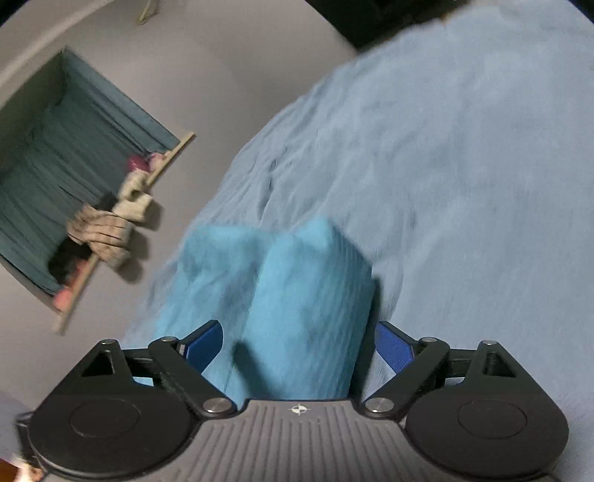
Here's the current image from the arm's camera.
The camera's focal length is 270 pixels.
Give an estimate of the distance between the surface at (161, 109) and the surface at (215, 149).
about 0.59 metres
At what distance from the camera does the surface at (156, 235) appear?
about 1.75 metres
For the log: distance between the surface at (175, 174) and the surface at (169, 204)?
about 0.25 metres
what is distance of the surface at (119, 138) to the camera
about 1.72 metres
